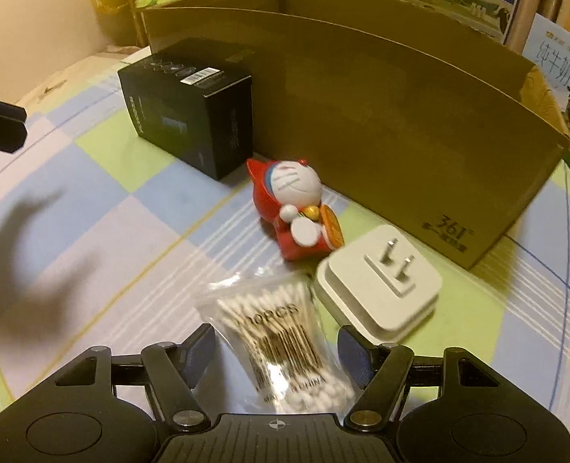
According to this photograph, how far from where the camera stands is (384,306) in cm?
14.6

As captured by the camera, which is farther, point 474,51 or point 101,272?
point 474,51

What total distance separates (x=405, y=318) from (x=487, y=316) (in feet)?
0.286

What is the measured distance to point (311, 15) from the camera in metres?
0.322

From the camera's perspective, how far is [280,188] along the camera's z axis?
17.8 cm

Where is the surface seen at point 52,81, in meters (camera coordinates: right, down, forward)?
(-1.202, -0.831, 1.089)

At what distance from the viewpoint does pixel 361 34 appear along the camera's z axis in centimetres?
13.1

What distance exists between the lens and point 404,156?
0.558 ft

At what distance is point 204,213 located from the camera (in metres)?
0.215

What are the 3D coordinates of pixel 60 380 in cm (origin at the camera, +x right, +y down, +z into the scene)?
(-6.0, 3.9, 5.7)

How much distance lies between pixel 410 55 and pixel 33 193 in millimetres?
334

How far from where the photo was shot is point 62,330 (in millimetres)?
152

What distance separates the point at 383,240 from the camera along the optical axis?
0.171m

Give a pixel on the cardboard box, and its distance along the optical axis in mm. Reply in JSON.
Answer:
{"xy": [398, 121], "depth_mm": 156}

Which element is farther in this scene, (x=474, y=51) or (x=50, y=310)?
(x=474, y=51)

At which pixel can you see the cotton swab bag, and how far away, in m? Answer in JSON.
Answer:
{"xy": [277, 343], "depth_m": 0.125}

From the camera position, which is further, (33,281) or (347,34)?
(33,281)

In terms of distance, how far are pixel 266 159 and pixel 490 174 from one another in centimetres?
17.4

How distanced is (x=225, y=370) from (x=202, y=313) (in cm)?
3.6
